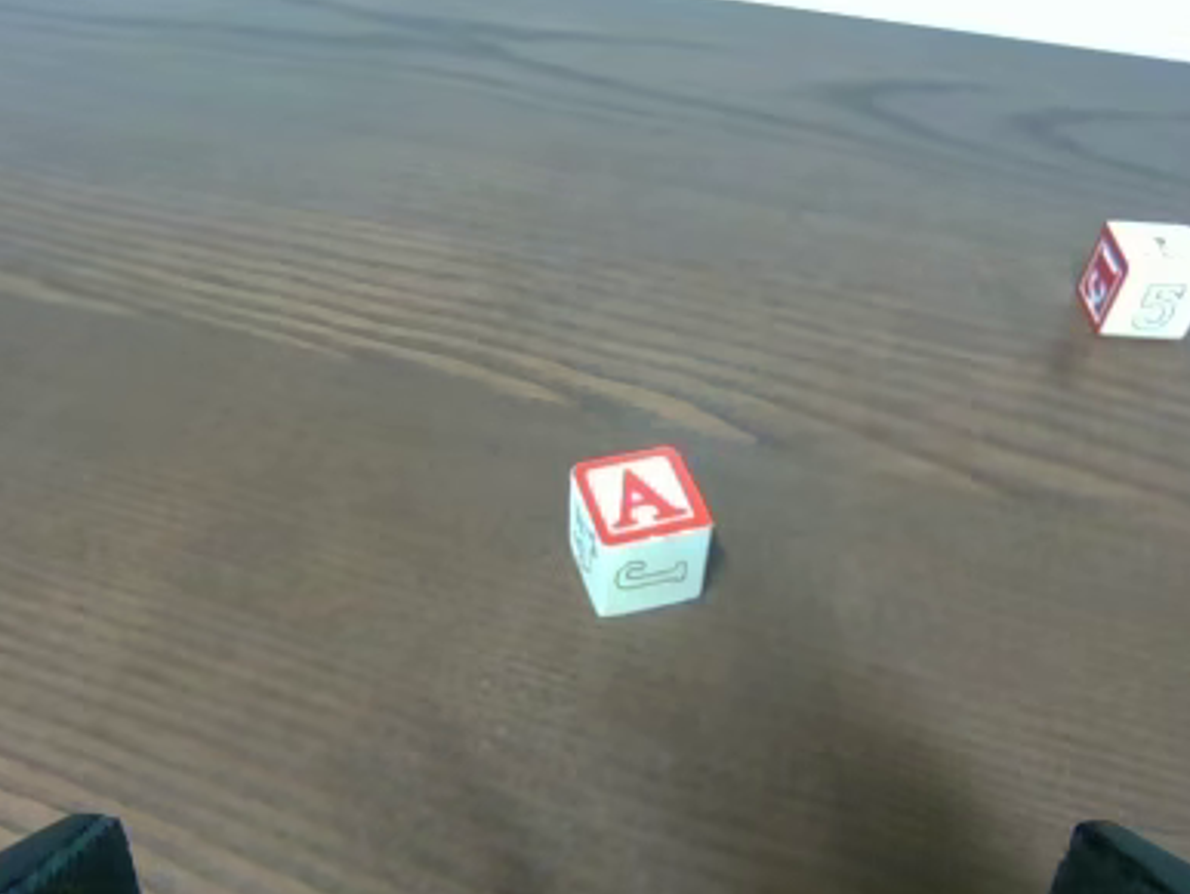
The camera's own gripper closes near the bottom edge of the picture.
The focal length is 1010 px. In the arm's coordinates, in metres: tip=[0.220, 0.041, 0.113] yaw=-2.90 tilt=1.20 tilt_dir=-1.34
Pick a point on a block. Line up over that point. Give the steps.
Block: pixel (642, 522)
Going straight down, the gripper lands: below the image
Offset right in the image ≈ 0.019 m
Offset up in the image ≈ 0.131 m
Image right, in the arm's axes = (cos(yaw), sin(yaw)) = (cos(-2.90), sin(-2.90)) = (-0.971, -0.239)
Image up, in the arm's axes = (-sin(yaw), cos(yaw)) = (0.239, -0.971)
Move = offset right × image right + offset up × image up = 0.019 × (-0.971, -0.239) + 0.131 × (0.239, -0.971) = (0.013, -0.132) m
Goal = tip + move = (0.220, 0.041) + (0.013, -0.132) = (0.233, -0.091) m
Length of the move = √(0.013² + (-0.132)²) = 0.133 m
Lined up before the move (within 0.02 m)? 0.133 ≥ 0.02, so no
